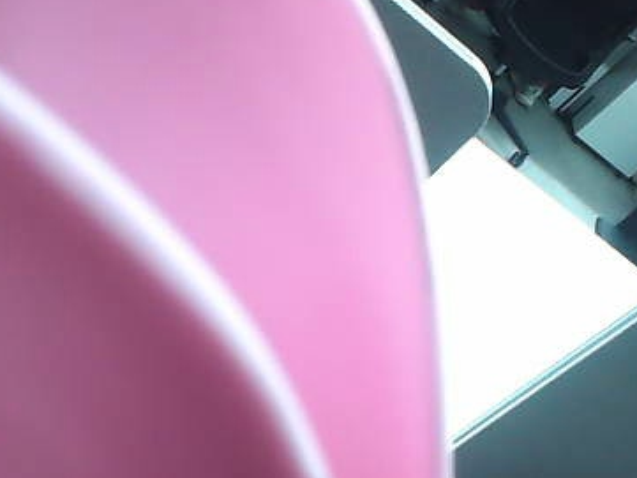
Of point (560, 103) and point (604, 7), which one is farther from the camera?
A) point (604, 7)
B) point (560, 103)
B

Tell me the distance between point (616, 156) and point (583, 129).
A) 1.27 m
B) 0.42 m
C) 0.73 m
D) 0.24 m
D

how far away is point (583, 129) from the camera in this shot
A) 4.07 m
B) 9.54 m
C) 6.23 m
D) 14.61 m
A

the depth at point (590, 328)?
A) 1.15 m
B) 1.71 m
A

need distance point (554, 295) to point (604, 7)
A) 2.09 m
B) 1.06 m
A

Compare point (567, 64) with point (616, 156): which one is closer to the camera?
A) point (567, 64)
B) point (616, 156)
A

